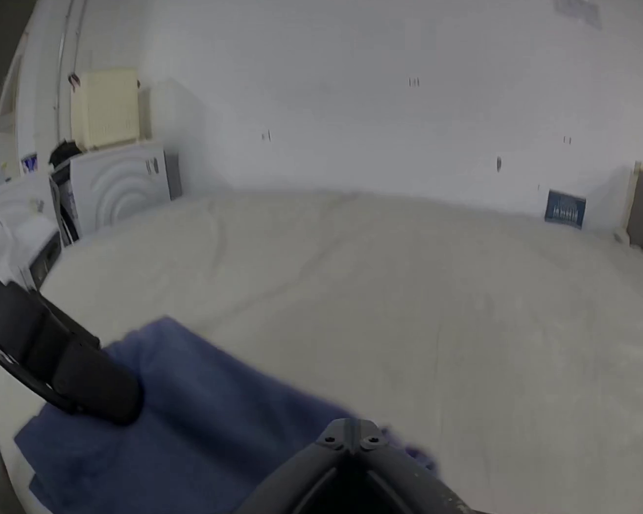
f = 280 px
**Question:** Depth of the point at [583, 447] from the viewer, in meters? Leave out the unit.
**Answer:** 0.112

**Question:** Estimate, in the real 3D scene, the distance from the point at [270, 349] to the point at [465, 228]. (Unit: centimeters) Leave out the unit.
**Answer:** 54.5

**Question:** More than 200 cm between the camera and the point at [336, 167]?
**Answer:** no

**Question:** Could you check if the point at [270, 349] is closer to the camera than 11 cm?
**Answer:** no

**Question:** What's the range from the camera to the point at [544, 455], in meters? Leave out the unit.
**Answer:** 0.122

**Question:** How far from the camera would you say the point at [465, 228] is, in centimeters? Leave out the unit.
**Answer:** 60.3

